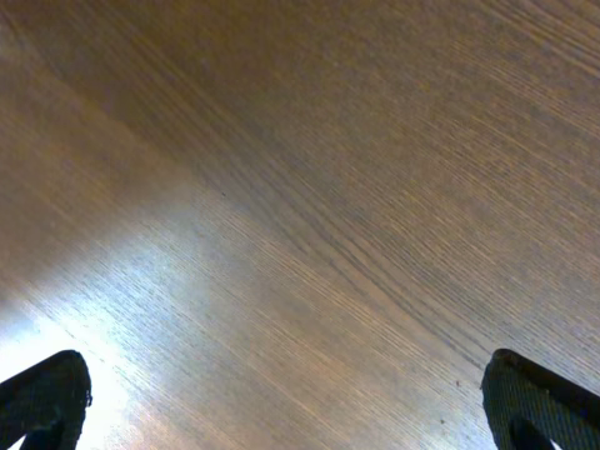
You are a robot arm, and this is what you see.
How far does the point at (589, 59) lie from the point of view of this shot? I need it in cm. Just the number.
20.2
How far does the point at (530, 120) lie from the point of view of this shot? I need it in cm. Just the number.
21.4
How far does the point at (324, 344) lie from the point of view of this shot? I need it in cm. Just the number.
28.1
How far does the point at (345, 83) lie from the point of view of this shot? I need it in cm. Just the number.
23.9
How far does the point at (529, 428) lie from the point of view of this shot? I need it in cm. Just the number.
8.1
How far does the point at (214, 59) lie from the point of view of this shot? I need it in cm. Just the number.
26.0
